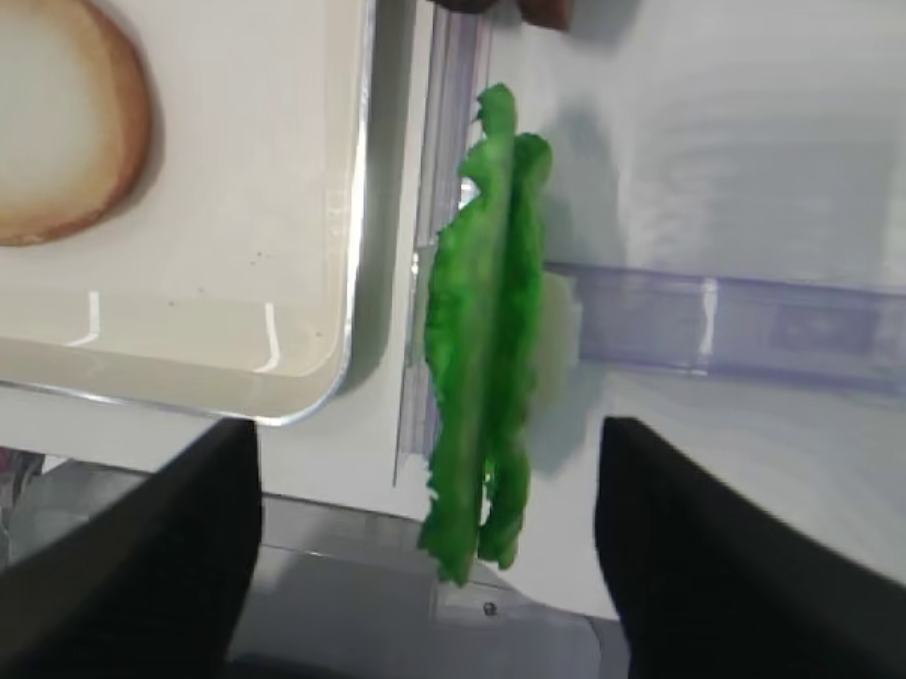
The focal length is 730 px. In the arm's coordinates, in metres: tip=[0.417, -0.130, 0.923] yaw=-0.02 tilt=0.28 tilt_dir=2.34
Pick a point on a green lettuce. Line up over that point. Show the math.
Green lettuce: pixel (484, 325)
Spot straight below the gripper: (444, 430)
Offset right in the picture: about 0.006 m
Offset up in the picture: about 0.019 m
Picture right, in the arm's axes = (cos(yaw), sin(yaw)) = (cos(-0.02), sin(-0.02)) = (1.000, -0.020)
Picture up, in the arm's axes = (-sin(yaw), cos(yaw)) = (0.020, 1.000)
Move = offset right * picture right + offset up * picture up = 0.006 * (1.000, -0.020) + 0.019 * (0.020, 1.000) = (0.006, 0.019) m
Target = tip + move = (0.417, -0.130) + (0.006, 0.019) = (0.423, -0.111) m
Length of the move = sqrt(0.006^2 + 0.019^2) = 0.01992 m
Already lined up (within 0.02 m)? 0.01992 < 0.02, so yes
